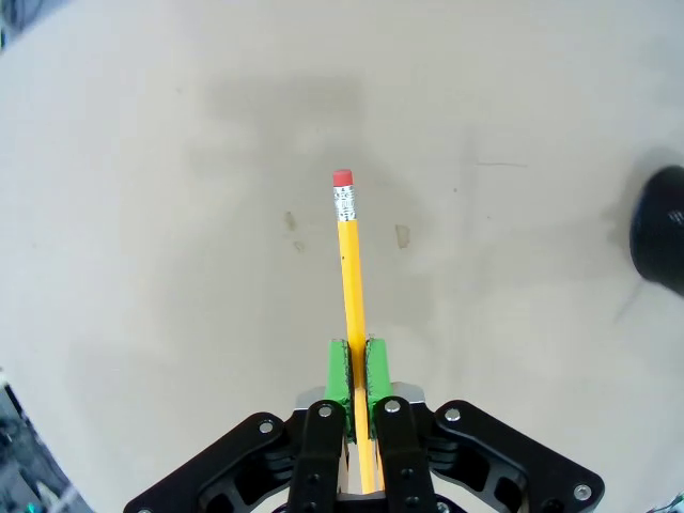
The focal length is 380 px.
I'm trying to figure out if point 494,464 or point 376,80 is closer to the camera. Which?
Point 494,464
0.09 metres: is point 480,175 farther than that from the camera? Answer yes or no.
Yes
Which is farther away in this picture, point 189,63 or point 549,351?
Point 549,351
In this picture, how far from the camera is point 497,107?
Approx. 0.171 metres
